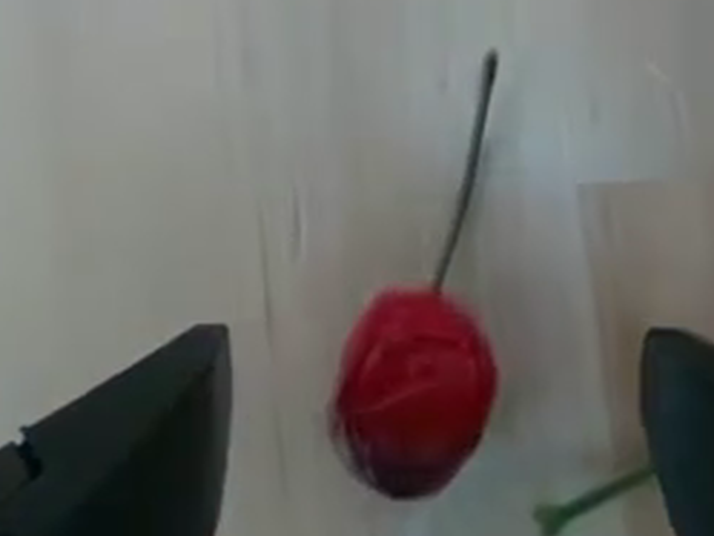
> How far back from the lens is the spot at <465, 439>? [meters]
0.107 meters
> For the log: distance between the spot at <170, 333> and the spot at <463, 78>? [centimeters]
5.1 centimeters
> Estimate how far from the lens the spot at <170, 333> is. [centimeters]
12.3 centimeters
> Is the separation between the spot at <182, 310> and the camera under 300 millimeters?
yes
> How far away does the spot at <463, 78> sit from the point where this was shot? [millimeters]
120 millimeters
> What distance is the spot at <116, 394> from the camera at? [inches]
3.4 inches
